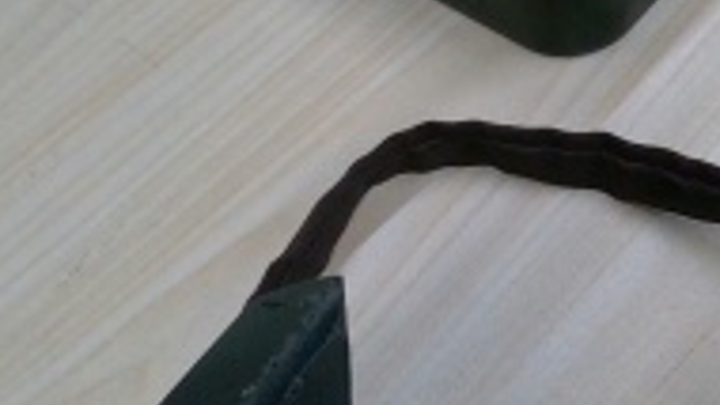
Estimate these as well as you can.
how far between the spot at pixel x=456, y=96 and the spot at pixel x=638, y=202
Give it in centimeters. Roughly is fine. About 5cm.
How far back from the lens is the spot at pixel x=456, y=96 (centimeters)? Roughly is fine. About 20cm.
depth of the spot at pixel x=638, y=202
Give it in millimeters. About 173mm.
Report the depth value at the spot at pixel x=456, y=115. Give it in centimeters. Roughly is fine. About 20cm.
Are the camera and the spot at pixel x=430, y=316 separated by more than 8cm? Yep.
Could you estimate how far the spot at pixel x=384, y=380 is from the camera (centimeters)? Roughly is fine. About 17cm.
